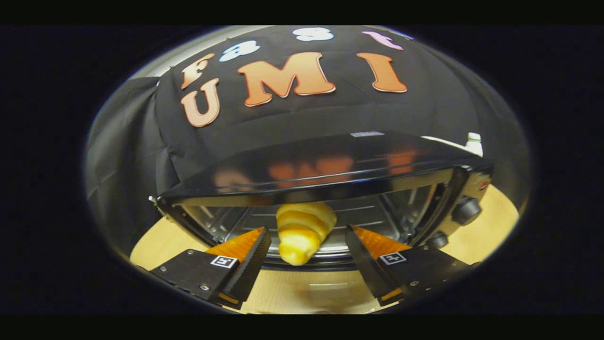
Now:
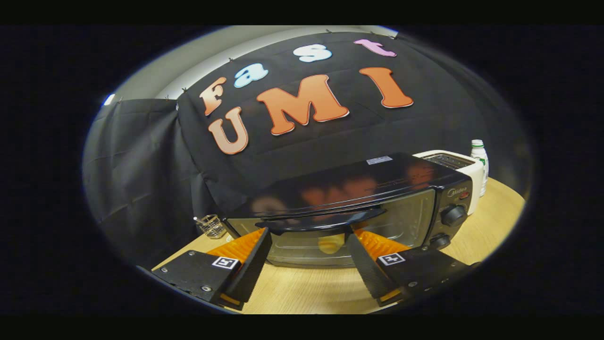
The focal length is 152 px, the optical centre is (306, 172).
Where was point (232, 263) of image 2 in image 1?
on the gripper
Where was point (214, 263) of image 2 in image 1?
on the gripper
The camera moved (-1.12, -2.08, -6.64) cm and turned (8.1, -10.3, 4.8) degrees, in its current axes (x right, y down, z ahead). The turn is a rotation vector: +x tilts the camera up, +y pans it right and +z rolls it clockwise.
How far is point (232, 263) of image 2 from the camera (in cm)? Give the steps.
Same point in image 1: it moves with the camera, so can't triangulate
Depth by eye ≈ 6.7 cm
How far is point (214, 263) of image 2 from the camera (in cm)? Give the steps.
Same point in image 1: it moves with the camera, so can't triangulate
Depth by eye ≈ 6.1 cm
